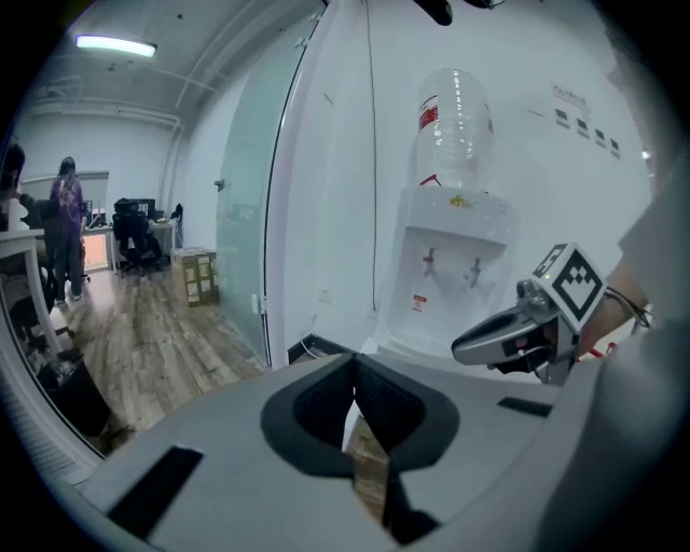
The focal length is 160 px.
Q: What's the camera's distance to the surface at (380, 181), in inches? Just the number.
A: 25.1
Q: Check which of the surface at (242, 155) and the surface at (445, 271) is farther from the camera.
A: surface at (242, 155)
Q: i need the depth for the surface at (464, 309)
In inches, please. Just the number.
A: 14.4
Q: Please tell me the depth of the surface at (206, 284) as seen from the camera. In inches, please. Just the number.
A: 49.5
